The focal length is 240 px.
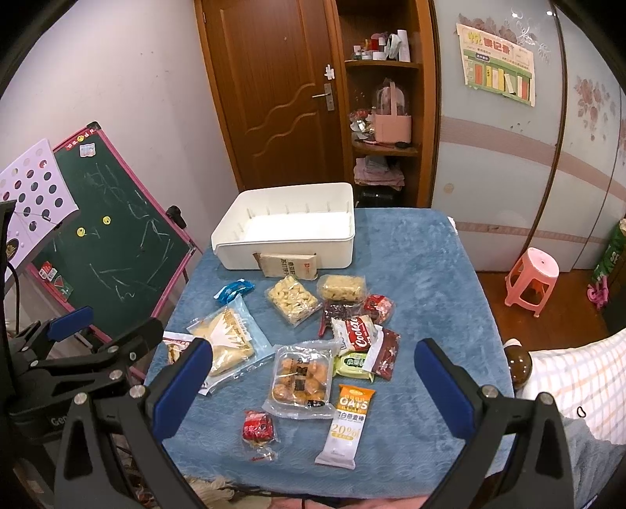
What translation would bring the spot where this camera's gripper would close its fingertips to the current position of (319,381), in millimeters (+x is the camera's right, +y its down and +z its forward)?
(6, 119, 177)

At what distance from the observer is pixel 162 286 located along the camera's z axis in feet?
2.350

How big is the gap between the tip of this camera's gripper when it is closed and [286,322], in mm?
308

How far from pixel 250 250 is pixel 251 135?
1.413m

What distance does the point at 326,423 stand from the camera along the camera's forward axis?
0.293 m

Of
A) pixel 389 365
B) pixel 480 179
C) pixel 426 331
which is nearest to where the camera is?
pixel 389 365

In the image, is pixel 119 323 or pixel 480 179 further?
pixel 480 179

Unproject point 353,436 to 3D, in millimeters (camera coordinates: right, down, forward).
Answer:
(52, 221, 258)

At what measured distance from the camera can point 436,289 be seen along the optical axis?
1.416ft

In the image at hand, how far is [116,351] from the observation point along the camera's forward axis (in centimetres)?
8.7

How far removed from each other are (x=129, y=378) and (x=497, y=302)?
62.38 inches

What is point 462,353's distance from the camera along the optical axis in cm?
32.8

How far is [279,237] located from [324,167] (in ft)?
4.016

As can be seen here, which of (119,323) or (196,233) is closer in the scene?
(119,323)

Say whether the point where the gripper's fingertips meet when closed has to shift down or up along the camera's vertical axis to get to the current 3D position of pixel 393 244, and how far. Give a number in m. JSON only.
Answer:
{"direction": "up", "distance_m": 0.095}

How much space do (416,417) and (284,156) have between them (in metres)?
1.721

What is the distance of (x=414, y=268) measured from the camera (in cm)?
48.0

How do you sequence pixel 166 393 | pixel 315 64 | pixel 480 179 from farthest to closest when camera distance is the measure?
1. pixel 315 64
2. pixel 480 179
3. pixel 166 393

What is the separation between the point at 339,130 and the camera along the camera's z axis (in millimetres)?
1408

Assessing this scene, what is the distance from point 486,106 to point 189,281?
4.122 ft

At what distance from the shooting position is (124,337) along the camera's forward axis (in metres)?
0.101

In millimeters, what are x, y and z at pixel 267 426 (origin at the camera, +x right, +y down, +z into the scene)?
(-63, 216, 275)

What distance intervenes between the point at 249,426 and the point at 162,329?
0.228 m

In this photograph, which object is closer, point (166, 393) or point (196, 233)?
point (166, 393)

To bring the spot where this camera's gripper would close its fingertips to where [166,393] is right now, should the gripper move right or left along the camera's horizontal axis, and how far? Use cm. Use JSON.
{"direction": "left", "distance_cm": 5.4}

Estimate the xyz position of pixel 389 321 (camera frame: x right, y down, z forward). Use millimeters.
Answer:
(133, 91, 401)

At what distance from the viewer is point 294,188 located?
0.631m
